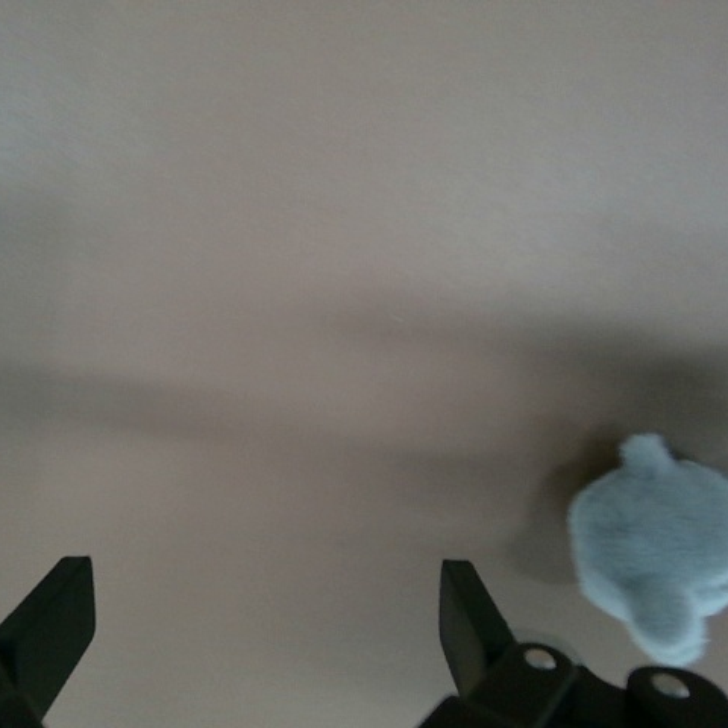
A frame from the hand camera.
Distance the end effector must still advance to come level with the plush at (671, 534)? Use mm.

109 millimetres

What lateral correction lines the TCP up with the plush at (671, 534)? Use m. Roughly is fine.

0.18 metres to the right

